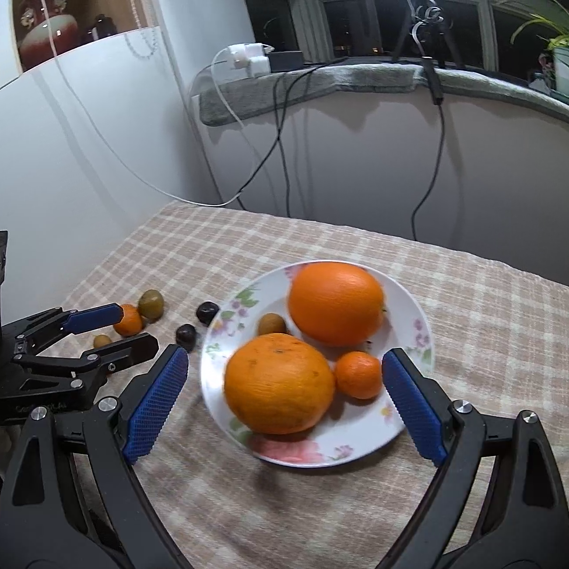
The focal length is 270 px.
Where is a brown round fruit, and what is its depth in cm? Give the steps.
Location: (270, 323)
Opposite edges: (257, 324), (285, 322)
Apparent size = sqrt((285 - 257)^2 + (324 - 322)^2) = 28 px
Physical size: about 2.3 cm
Distance from the camera = focal length * physical size / apparent size = 270 * 2.3 / 28 = 22.2 cm
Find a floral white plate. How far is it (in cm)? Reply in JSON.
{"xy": [352, 429], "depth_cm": 15.4}
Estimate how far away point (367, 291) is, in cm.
18.0
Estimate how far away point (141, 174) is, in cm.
45.5
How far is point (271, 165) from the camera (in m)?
0.508
